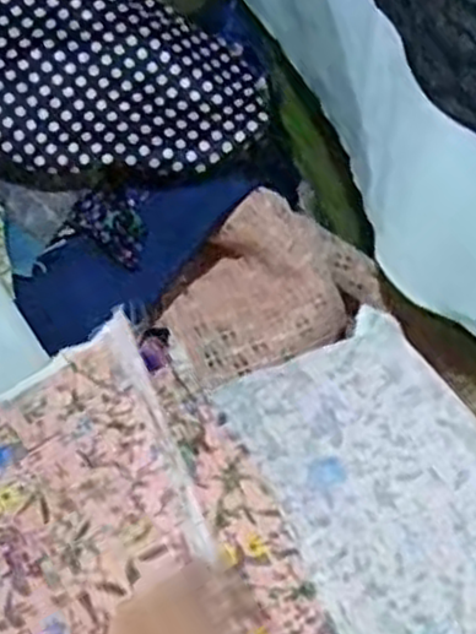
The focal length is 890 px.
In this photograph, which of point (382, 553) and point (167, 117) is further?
point (167, 117)

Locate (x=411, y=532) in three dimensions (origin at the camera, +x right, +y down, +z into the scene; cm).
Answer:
(12.0, 14.9, 64.1)

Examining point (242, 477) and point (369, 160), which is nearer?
point (242, 477)

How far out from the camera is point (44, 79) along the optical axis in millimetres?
887

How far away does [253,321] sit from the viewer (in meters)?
0.935

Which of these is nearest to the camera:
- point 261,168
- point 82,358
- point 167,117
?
point 82,358

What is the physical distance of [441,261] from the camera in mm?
852

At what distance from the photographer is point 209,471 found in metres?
0.667

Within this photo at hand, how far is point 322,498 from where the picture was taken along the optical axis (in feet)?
2.154

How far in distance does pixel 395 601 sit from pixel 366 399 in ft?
0.512

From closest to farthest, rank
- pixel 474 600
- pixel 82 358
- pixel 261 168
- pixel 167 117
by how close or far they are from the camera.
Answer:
pixel 474 600 → pixel 82 358 → pixel 167 117 → pixel 261 168

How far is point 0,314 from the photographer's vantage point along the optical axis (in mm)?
924

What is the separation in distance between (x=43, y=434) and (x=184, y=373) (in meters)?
0.124

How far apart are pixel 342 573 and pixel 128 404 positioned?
20.5 cm

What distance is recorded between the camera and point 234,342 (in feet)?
3.036

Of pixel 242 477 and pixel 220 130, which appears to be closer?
pixel 242 477

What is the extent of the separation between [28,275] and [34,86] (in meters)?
0.195

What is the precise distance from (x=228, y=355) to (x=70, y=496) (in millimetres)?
305

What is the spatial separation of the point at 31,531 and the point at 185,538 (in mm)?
111

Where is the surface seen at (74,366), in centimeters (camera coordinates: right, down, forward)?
(-13.8, 4.1, 74.5)

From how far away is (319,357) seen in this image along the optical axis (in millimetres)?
736

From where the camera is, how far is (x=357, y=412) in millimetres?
699

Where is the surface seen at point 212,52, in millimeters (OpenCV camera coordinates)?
(-27, -287, 942)
